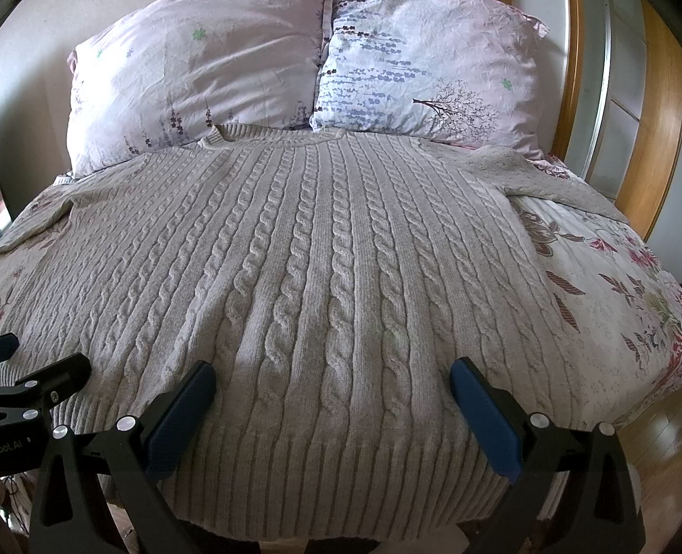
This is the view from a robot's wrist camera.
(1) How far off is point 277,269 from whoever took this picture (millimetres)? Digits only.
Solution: 147
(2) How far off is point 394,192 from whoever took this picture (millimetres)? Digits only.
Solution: 225
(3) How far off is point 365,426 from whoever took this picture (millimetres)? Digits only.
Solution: 88
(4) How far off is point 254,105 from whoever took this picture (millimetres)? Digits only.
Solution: 358
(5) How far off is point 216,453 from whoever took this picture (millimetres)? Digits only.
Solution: 77
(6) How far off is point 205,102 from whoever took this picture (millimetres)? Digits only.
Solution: 332
